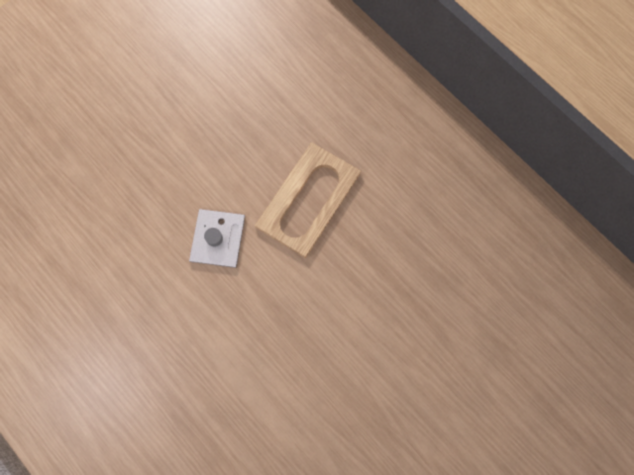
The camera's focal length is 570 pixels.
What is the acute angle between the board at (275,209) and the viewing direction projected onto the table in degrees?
31

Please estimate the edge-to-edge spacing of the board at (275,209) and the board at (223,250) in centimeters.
2

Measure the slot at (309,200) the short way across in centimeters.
5

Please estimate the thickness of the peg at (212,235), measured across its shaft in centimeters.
3

